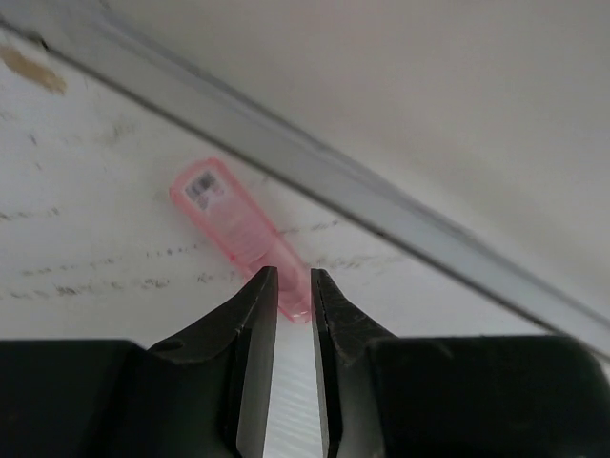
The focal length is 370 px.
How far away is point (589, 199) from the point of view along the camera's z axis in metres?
0.227

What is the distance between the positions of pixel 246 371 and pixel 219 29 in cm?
16.8

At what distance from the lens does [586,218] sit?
0.737ft

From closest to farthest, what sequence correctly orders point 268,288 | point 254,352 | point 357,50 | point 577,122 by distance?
1. point 254,352
2. point 268,288
3. point 357,50
4. point 577,122

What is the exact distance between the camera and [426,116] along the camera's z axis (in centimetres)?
20.4

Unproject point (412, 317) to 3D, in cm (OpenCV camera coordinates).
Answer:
(5.4, 4.3, 19.1)

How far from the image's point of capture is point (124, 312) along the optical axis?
0.157 m

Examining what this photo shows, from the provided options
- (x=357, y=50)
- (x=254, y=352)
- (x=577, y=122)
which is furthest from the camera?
(x=577, y=122)

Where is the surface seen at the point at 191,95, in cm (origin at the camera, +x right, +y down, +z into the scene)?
(-5.8, -6.9, 18.4)

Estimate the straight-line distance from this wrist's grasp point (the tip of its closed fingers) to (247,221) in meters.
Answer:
0.034

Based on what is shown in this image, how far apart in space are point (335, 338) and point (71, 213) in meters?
0.135

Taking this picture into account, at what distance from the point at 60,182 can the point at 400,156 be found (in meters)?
0.162

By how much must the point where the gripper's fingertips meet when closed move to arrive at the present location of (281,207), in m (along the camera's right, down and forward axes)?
(-0.007, -0.029, 0.031)

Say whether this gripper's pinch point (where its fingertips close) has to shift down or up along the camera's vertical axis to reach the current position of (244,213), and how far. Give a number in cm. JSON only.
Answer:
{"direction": "up", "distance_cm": 2.6}

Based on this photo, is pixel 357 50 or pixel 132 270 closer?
pixel 132 270

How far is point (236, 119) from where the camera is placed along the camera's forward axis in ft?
0.619

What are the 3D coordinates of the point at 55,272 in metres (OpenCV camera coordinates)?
(-0.104, 0.016, 0.152)

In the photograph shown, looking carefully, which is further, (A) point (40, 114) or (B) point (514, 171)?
(B) point (514, 171)

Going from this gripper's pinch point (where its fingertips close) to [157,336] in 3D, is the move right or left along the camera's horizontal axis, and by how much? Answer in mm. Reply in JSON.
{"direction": "left", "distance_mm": 58}

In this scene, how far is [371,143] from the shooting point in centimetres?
19.8

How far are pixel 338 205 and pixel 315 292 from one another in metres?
0.089

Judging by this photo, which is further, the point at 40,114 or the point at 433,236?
the point at 433,236

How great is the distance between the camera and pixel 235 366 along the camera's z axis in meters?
0.071

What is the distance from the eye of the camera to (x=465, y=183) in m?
0.208

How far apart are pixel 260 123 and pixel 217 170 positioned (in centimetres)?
4.2

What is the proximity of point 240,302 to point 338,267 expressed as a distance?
0.287 ft

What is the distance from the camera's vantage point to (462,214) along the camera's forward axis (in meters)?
0.209
